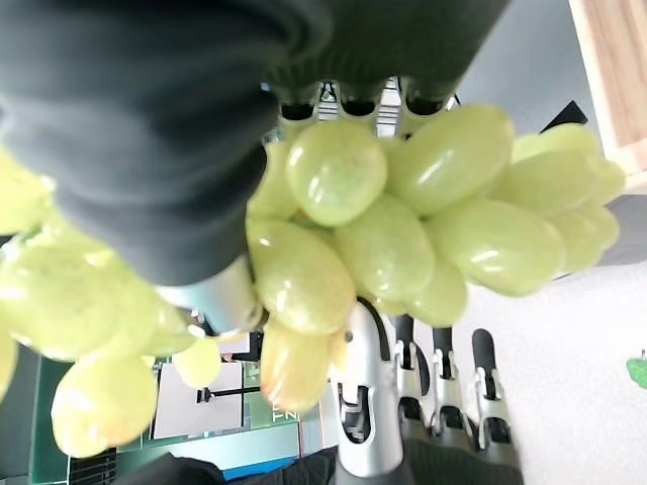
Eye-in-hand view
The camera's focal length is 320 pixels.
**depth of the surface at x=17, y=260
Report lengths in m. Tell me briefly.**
0.083 meters or so.

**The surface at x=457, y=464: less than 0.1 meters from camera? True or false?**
False

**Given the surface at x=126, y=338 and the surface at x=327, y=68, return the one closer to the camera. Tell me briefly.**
That's the surface at x=327, y=68.

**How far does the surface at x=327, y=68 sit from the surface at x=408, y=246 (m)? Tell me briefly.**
I get 0.047 meters.

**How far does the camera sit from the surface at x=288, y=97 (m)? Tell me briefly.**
It's 0.100 meters away.

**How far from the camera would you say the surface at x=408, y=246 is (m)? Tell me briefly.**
Around 0.085 meters.

